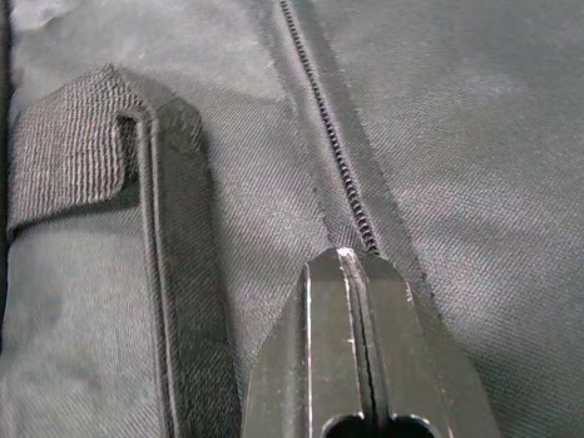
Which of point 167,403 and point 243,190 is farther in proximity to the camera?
point 243,190

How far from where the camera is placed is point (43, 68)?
0.517 feet

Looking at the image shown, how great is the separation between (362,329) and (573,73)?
3.67 inches

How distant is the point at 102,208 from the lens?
0.12m

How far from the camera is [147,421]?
3.48 inches

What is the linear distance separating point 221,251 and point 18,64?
4.21 inches

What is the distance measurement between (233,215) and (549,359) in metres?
0.07

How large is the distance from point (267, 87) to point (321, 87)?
0.59 inches

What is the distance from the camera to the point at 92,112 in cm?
12.3

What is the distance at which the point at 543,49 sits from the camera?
123mm

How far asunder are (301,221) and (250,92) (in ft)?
0.14

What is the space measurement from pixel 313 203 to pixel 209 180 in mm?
27

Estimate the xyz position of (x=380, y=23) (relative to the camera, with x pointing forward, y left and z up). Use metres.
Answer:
(0.135, -0.024, 0.054)

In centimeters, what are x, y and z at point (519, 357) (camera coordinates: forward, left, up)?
(8.8, -4.1, -2.5)

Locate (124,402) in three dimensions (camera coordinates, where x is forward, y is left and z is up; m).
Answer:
(0.093, 0.031, -0.034)

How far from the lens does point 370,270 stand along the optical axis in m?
0.08

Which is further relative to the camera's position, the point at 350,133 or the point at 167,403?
the point at 350,133

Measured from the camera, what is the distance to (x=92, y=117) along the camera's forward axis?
4.82 inches

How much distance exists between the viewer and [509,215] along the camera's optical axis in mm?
100

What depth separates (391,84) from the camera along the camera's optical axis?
12.3cm
